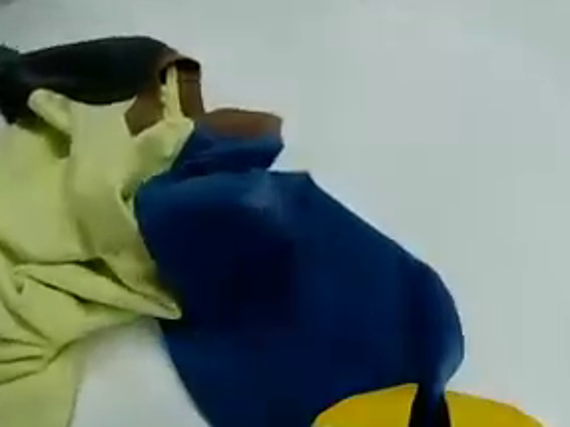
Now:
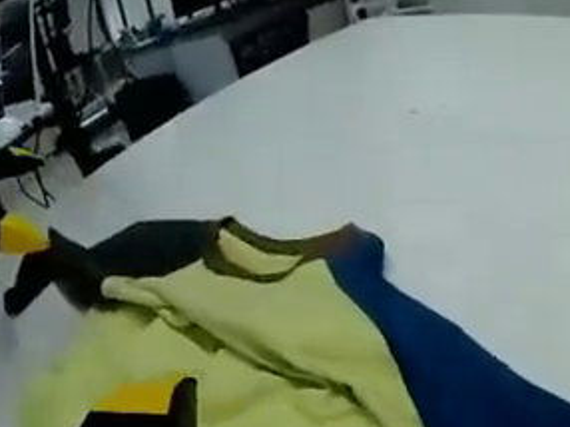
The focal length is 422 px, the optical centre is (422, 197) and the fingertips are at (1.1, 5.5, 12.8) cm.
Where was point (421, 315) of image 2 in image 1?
[326, 205]
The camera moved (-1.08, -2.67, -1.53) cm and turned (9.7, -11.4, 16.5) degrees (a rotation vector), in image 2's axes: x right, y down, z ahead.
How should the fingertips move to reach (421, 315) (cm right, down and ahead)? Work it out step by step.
Match in image 1: (326, 205)
Lens distortion: too large to triangulate
Estimated depth ~ 23.6 cm
Right of the camera ~ 0.0 cm
Down from the camera ~ 6.8 cm
Offset = (right, down, depth) - fingertips = (0.0, 6.8, 23.6) - (1.1, 5.5, 12.8) = (-1.1, 1.3, 10.8) cm
Between the fingers? no
